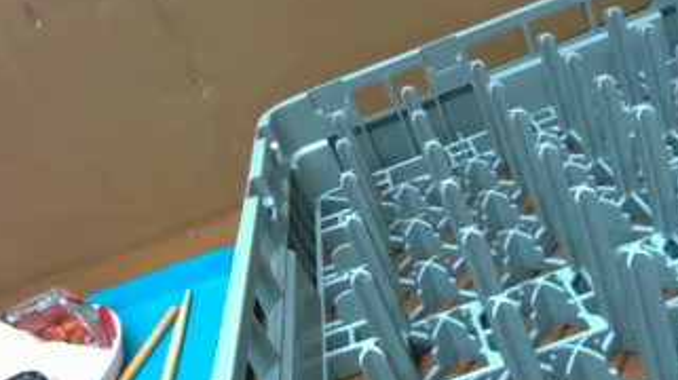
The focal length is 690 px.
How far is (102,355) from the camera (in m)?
0.46

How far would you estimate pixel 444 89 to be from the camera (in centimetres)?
53.5

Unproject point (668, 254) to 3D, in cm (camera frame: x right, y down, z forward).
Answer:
(17.6, 3.4, 35.6)

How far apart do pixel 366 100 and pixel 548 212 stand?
19.0 cm

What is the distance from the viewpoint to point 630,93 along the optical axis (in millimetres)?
497

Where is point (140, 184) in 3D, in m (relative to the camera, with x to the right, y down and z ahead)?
(-0.185, -0.006, 0.658)

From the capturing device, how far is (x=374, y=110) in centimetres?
55.9

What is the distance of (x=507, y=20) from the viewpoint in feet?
1.70

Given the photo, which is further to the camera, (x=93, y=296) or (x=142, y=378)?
(x=93, y=296)

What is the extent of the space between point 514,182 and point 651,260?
0.24 meters

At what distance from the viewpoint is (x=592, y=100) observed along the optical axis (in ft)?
1.63

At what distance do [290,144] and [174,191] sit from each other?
16.9 cm

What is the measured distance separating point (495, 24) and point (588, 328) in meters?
0.27

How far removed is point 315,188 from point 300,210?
0.174 feet

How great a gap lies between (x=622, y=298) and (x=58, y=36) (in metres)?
0.50

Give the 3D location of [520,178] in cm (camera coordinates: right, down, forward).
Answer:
(12.8, -0.8, 47.5)

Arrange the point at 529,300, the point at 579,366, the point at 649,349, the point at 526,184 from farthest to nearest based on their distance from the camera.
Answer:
the point at 526,184, the point at 529,300, the point at 579,366, the point at 649,349

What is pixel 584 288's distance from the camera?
1.199 feet

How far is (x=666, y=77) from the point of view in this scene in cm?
47.6

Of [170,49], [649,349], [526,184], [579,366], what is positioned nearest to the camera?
[649,349]

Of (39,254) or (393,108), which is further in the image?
(39,254)

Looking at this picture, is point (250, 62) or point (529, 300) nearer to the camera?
point (529, 300)

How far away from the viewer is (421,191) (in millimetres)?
513
